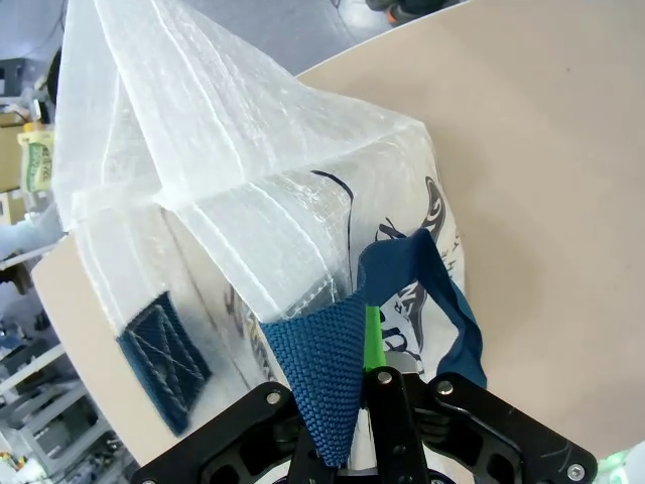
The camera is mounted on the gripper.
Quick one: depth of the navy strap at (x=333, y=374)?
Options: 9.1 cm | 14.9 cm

9.1 cm

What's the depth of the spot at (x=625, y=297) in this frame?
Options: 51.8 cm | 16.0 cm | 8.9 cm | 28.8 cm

28.8 cm

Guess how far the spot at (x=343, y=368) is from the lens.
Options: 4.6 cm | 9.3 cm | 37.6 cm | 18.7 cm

9.3 cm

